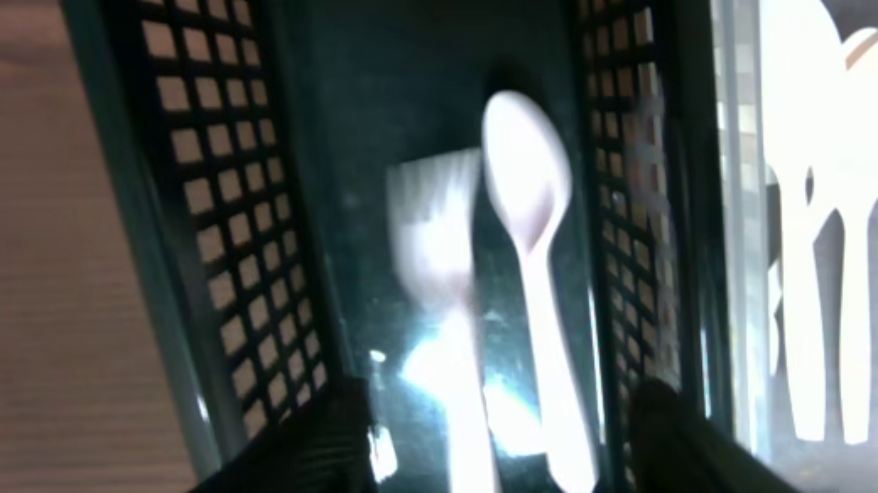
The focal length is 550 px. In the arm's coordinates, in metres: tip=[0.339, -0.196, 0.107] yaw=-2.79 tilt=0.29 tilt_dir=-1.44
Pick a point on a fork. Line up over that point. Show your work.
Fork: at (433, 183)
Going straight down, the gripper lands at: (469, 251)
Gap right in the image ~ -0.013 m
Gap up in the image ~ 0.026 m
Image right, in the arm's axes = (cos(yaw), sin(yaw)) = (cos(-2.79), sin(-2.79)) = (-0.939, -0.344)
Image up, in the arm's axes = (-sin(yaw), cos(yaw)) = (0.344, -0.939)
Move = gap right * image right + gap up * image up = -0.013 * (-0.939, -0.344) + 0.026 * (0.344, -0.939) = (0.021, -0.020) m
Goal = tip + move = (0.339, -0.196) + (0.021, -0.020) = (0.360, -0.216) m
Length of the move = sqrt(0.021**2 + (-0.020)**2) = 0.029 m
Lined up to begin with (within 0.02 m)? 0.029 >= 0.02, so no
